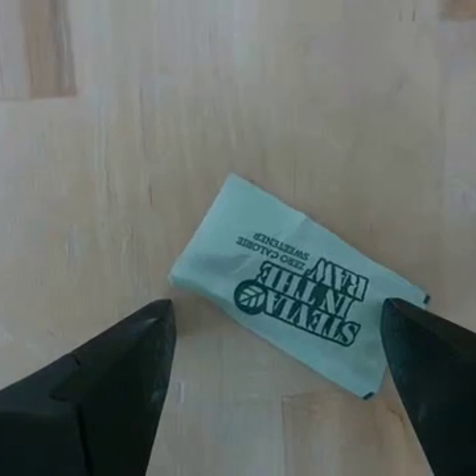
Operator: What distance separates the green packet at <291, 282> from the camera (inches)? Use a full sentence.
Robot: The green packet at <291, 282> has a depth from the camera of 4.1 in.
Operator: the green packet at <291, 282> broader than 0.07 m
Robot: No.
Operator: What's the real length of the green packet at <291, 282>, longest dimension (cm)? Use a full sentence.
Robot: The overall length of the green packet at <291, 282> works out to 5.3 cm.
